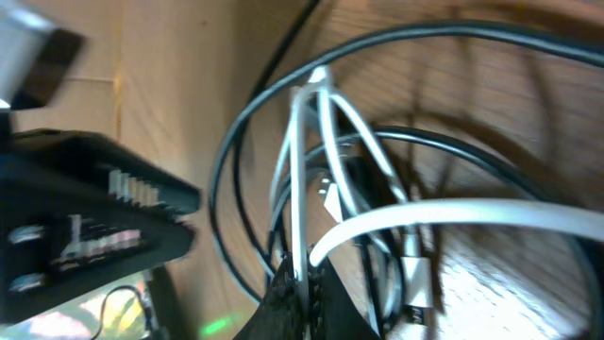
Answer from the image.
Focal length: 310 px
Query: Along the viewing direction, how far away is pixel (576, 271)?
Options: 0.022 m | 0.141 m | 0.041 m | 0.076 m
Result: 0.076 m
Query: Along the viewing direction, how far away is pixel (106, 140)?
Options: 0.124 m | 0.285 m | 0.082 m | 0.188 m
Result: 0.188 m
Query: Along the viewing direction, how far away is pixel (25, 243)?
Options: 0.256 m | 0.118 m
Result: 0.118 m
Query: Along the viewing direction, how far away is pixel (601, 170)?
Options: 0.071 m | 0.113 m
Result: 0.071 m
